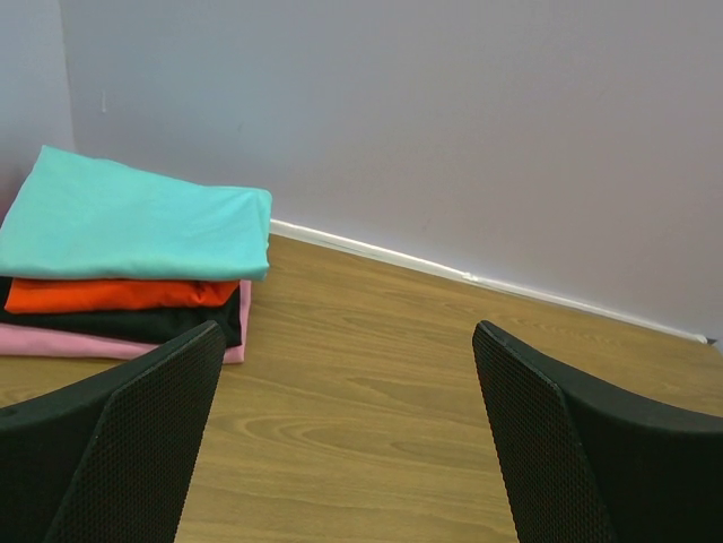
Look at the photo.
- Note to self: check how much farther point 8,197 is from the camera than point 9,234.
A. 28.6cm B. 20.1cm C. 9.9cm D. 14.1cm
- C.
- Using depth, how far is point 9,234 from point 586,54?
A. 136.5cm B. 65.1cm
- B.
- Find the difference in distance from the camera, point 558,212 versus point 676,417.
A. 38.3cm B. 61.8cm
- B.
